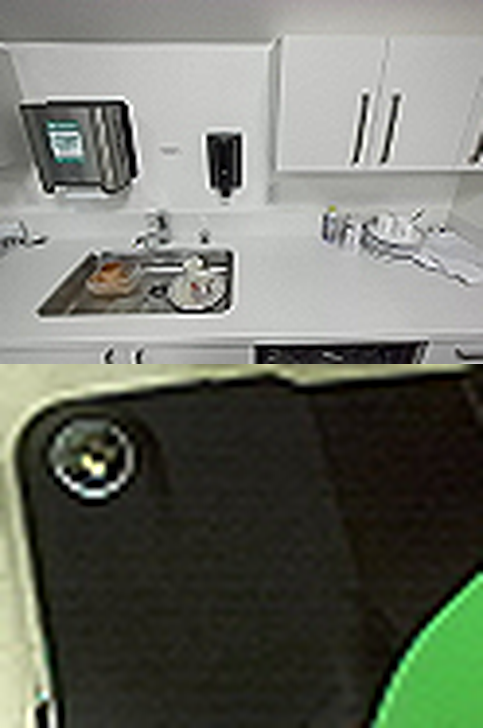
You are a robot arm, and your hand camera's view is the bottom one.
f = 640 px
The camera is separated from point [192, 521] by 45.0 cm.
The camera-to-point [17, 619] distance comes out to 70.0 cm.
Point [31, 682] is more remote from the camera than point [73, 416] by 23.5 cm.
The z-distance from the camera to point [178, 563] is 43.9 cm.
